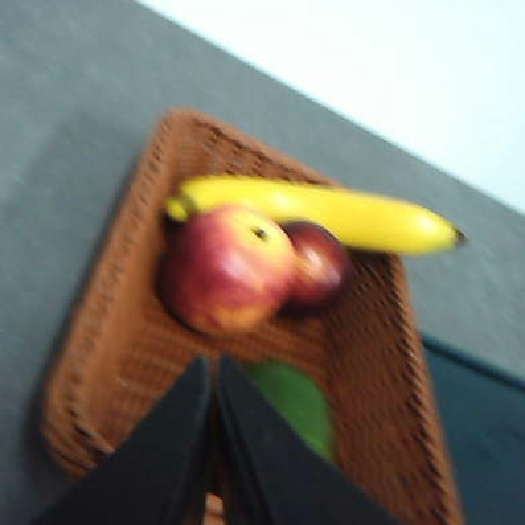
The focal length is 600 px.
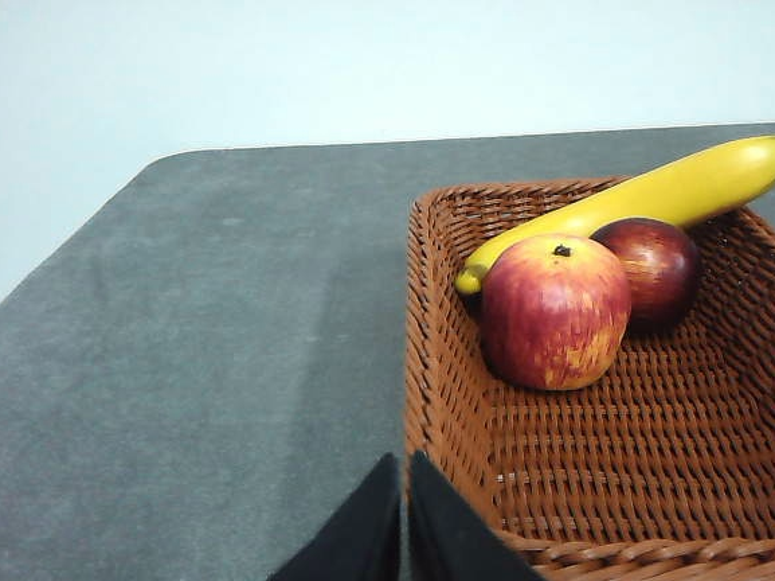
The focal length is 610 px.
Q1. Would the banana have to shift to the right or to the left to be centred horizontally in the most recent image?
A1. left

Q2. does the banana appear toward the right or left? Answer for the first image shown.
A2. right

